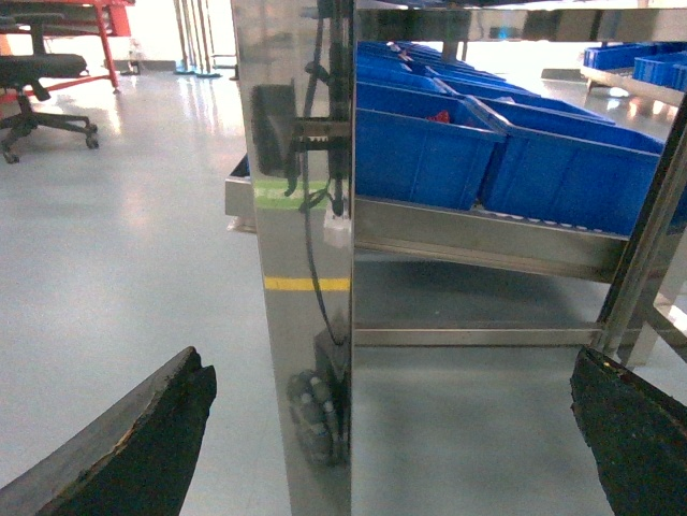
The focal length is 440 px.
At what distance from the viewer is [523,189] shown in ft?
2.834

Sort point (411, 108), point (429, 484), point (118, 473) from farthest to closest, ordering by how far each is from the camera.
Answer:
point (411, 108), point (429, 484), point (118, 473)

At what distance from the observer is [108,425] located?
0.072 m

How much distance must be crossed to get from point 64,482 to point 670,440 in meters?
0.095

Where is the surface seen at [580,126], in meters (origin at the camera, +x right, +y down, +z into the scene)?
(0.599, -0.370, 1.122)

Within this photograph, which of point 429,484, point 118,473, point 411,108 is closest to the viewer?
point 118,473

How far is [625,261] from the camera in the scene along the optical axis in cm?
84.0

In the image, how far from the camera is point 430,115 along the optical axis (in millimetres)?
1097

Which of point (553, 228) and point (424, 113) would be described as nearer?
point (553, 228)

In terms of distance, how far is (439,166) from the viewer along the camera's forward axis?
0.834 m

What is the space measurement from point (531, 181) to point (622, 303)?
30.3 centimetres

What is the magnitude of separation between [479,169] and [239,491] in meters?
0.701

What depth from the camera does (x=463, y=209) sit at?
88.2 cm

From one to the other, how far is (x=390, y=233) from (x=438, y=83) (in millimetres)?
740

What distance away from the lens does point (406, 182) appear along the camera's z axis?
855mm

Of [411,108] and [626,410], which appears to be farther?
[411,108]

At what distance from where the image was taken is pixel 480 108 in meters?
0.954

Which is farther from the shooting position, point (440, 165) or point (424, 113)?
point (424, 113)

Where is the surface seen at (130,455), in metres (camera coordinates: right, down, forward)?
(-0.035, 0.030, 0.069)

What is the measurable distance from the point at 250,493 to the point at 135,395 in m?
0.682

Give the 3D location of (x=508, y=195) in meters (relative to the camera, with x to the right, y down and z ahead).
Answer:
(0.318, -0.147, 0.870)

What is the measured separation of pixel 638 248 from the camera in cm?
80.7

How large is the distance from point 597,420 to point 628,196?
0.967 m
